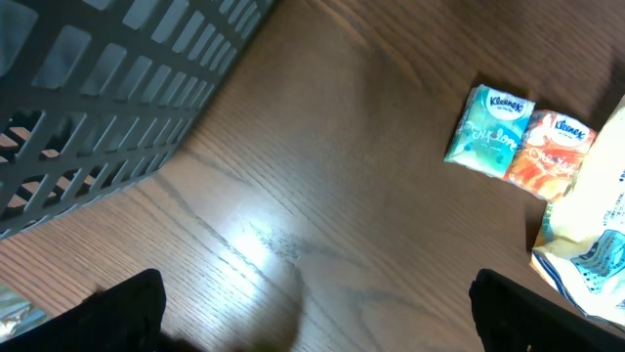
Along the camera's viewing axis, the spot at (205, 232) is 34.2 centimetres out.
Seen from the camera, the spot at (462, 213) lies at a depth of 32.2 centimetres.
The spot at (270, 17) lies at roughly 31.5 centimetres from the camera.
